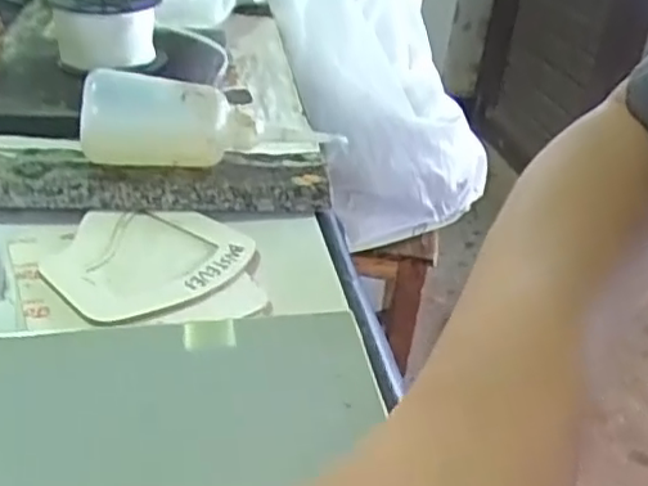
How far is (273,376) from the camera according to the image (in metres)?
0.398

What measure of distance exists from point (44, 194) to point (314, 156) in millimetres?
208

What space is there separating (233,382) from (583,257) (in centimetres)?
19.5

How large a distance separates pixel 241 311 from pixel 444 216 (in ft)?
2.062

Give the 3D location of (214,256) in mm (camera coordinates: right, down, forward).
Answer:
(-70, 9, 498)

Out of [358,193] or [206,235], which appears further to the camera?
[358,193]

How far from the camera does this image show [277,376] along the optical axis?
0.397 m

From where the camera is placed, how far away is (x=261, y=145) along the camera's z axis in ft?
1.930

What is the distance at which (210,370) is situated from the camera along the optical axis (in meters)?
0.398

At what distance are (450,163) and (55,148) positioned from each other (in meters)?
0.572

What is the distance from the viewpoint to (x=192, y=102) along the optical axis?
551 millimetres

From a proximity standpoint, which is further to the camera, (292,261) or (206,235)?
(292,261)

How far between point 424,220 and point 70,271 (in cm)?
64.3

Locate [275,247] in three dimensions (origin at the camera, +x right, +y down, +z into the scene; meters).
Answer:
(-0.035, 0.003, 0.576)

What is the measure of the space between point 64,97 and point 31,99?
0.068 meters

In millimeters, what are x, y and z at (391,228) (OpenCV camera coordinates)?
(88, -19, 1026)

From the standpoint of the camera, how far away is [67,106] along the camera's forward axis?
600 millimetres

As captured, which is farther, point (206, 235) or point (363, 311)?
point (206, 235)

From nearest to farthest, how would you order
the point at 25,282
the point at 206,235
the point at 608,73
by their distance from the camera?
1. the point at 25,282
2. the point at 206,235
3. the point at 608,73

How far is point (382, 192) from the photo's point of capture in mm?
1002

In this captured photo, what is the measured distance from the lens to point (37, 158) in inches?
22.23

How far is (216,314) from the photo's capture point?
1.503 feet

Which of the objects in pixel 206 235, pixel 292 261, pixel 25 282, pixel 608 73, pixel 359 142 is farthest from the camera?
pixel 608 73
